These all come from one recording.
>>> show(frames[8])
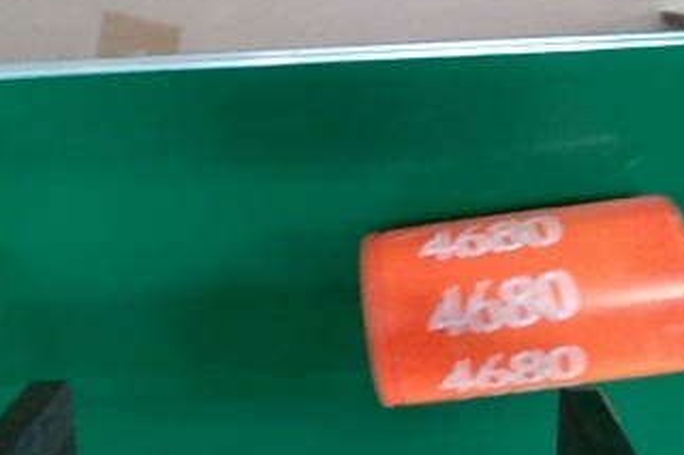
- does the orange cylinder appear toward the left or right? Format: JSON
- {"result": "right"}
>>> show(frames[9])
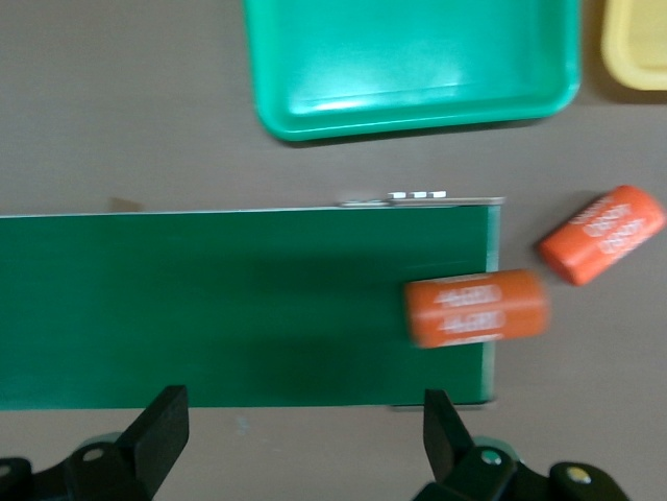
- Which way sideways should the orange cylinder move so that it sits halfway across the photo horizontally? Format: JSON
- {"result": "left"}
